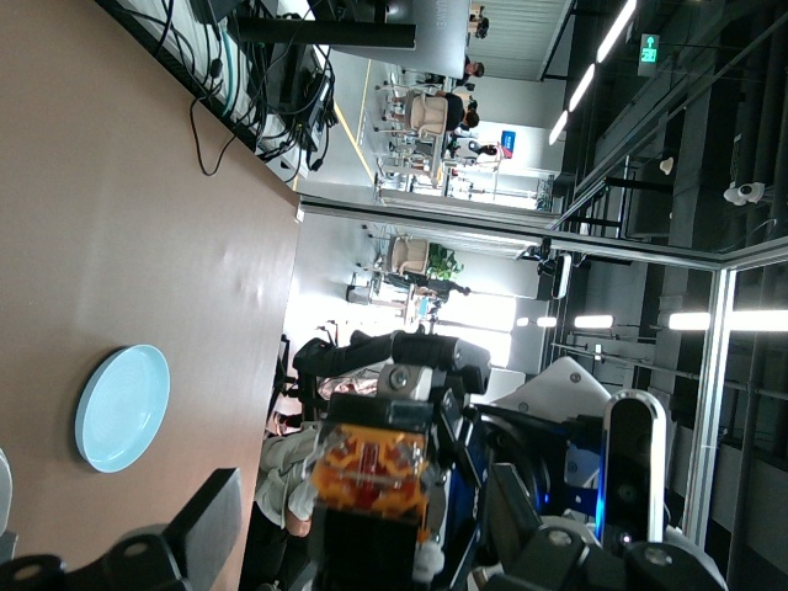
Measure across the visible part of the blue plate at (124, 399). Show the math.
Actual size ~ 18.2 cm
Edges: (93, 466), (152, 347)
Size in the image = sqrt((152 - 93)**2 + (466 - 347)**2) = 133 px
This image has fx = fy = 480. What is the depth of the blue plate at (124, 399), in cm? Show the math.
Distance from the camera = focal length * actual size / size in the image = 480 * 18.2 / 133 = 65.7 cm
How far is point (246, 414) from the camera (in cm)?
122.2
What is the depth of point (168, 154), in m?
0.732
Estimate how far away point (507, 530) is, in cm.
12.6
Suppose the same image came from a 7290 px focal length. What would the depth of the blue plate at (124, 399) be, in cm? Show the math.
Distance from the camera = focal length * actual size / size in the image = 7290 * 18.2 / 133 = 997.6 cm
